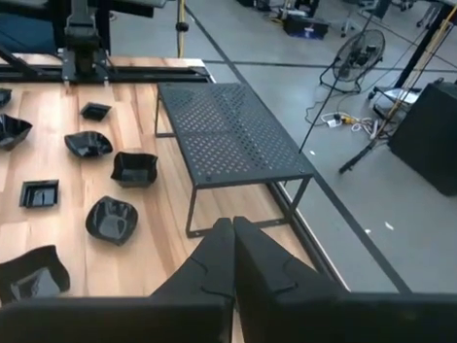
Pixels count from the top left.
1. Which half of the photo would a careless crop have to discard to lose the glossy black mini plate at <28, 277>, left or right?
left
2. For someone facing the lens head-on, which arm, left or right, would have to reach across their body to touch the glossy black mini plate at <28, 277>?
left
